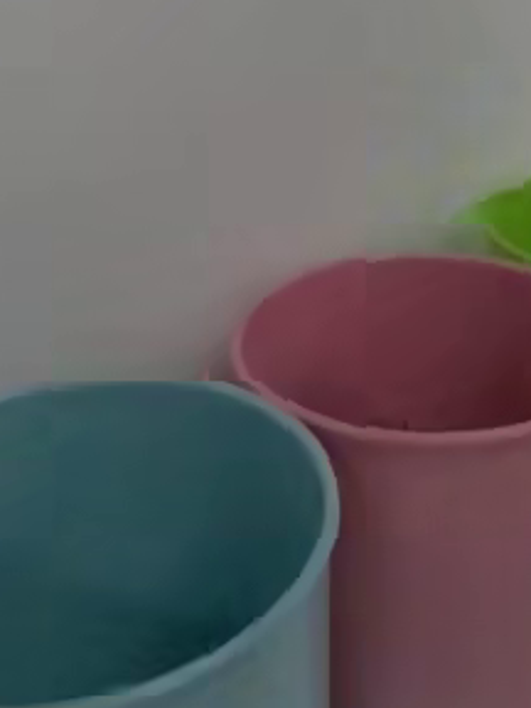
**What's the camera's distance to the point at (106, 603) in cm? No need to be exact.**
42 cm.

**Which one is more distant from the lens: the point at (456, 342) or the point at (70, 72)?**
The point at (456, 342).

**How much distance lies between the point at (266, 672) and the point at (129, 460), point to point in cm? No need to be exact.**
13 cm.

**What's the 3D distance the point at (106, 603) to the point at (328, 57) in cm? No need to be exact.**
26 cm.

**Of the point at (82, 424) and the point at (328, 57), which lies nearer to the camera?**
The point at (82, 424).

